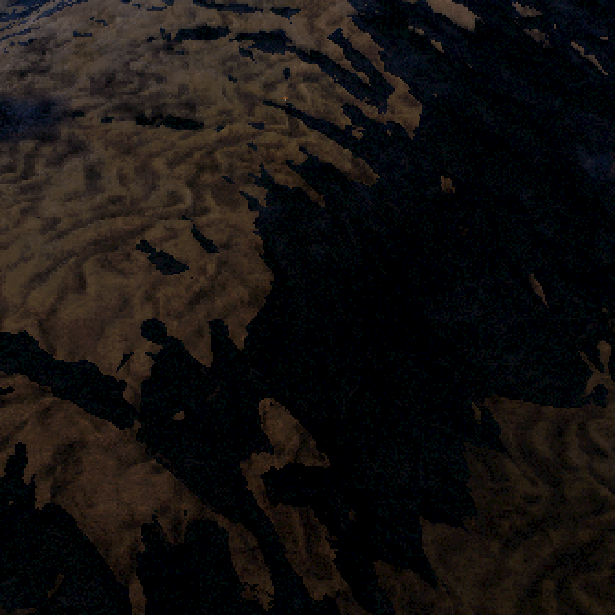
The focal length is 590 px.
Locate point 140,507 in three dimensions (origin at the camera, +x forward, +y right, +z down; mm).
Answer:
(2374, -710, 856)

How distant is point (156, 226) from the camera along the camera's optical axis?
3558 millimetres

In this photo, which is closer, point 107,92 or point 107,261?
point 107,261

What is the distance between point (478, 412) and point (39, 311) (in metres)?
2.75

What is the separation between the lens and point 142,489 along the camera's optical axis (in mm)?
2433

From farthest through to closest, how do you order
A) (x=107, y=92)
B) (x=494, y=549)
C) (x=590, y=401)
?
(x=107, y=92), (x=590, y=401), (x=494, y=549)

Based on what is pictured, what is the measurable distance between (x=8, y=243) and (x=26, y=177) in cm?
92

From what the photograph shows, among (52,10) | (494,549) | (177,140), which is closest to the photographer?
(494,549)

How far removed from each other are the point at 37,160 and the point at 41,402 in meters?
2.44

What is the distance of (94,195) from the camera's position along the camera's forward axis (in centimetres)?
396

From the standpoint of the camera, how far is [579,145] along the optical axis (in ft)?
19.1

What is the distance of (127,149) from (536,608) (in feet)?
13.0

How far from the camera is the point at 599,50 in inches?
270

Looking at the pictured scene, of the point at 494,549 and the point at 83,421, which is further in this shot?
the point at 494,549

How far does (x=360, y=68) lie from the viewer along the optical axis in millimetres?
5823

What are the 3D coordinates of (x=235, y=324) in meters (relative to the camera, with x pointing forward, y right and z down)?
(3.04, -0.37, 0.11)

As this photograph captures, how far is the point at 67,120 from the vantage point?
4.88 meters

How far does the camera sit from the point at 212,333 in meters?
2.98

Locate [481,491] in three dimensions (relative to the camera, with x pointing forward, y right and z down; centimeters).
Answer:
(338, 104, 111)

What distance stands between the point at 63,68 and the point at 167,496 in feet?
15.9

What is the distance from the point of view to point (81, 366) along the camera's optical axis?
282 cm

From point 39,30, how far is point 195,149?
4438 mm
